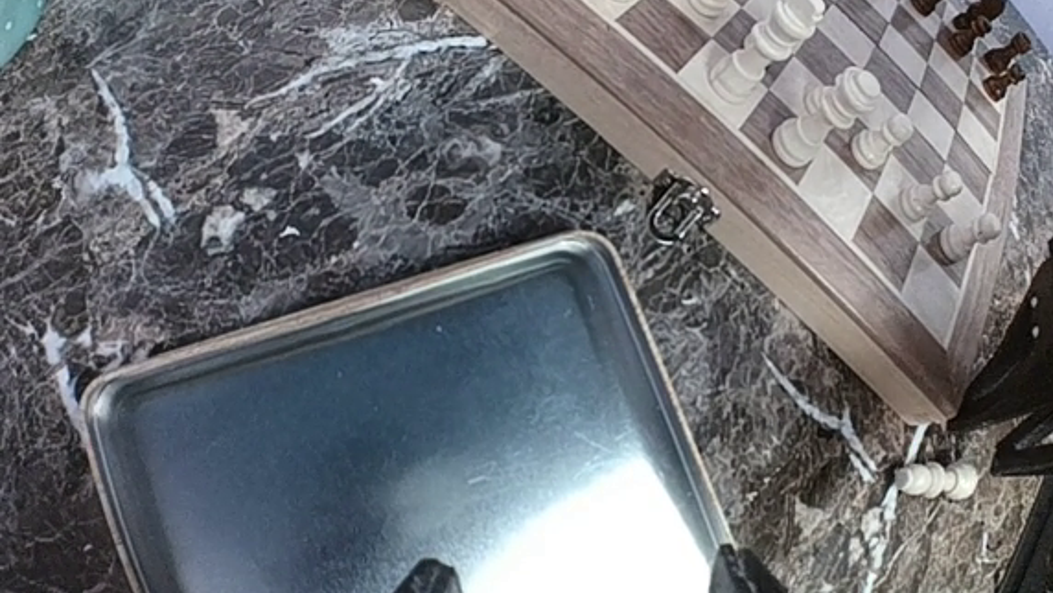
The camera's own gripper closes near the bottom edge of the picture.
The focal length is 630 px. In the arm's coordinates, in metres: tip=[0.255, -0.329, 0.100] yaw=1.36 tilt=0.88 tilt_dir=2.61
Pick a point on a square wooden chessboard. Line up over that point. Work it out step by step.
Square wooden chessboard: at (820, 229)
Where the gripper would land: (478, 547)
Offset right in the picture ≈ 0.117 m
Offset up in the picture ≈ 0.107 m
Picture right, in the arm's axes = (cos(yaw), sin(yaw)) = (cos(1.36), sin(1.36)) = (0.209, 0.978)
Picture up, in the arm's axes = (-sin(yaw), cos(yaw)) = (-0.978, 0.209)
Move = offset right × picture right + offset up × picture up = 0.117 × (0.209, 0.978) + 0.107 × (-0.978, 0.209) = (-0.080, 0.137) m
Target = tip + move = (0.255, -0.329) + (-0.080, 0.137) = (0.175, -0.192) m
Distance to move = √((-0.080)² + 0.137²) = 0.159 m
Already lined up (within 0.02 m)? 0.159 ≥ 0.02, so no
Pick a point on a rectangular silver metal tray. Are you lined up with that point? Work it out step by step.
Rectangular silver metal tray: at (475, 417)
Where the gripper would land: (478, 547)
Offset right in the picture ≈ -0.001 m
Offset up in the picture ≈ 0.040 m
Picture right, in the arm's axes = (cos(yaw), sin(yaw)) = (cos(1.36), sin(1.36)) = (0.209, 0.978)
Picture up, in the arm's axes = (-sin(yaw), cos(yaw)) = (-0.978, 0.209)
Move = offset right × picture right + offset up × picture up = -0.001 × (0.209, 0.978) + 0.040 × (-0.978, 0.209) = (-0.039, 0.007) m
Target = tip + move = (0.255, -0.329) + (-0.039, 0.007) = (0.216, -0.322) m
Distance to move = √((-0.039)² + 0.007²) = 0.040 m
Lined up (within 0.02 m)? 0.040 ≥ 0.02, so no
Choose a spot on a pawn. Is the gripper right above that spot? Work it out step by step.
Pawn: at (873, 146)
Where the gripper would land: (478, 547)
Offset right in the picture ≈ 0.147 m
Offset up in the picture ≈ 0.144 m
Picture right, in the arm's axes = (cos(yaw), sin(yaw)) = (cos(1.36), sin(1.36)) = (0.209, 0.978)
Picture up, in the arm's axes = (-sin(yaw), cos(yaw)) = (-0.978, 0.209)
Move = offset right × picture right + offset up × picture up = 0.147 × (0.209, 0.978) + 0.144 × (-0.978, 0.209) = (-0.110, 0.174) m
Target = tip + move = (0.255, -0.329) + (-0.110, 0.174) = (0.145, -0.155) m
Distance to move = √((-0.110)² + 0.174²) = 0.206 m
Lined up (within 0.02 m)? 0.206 ≥ 0.02, so no
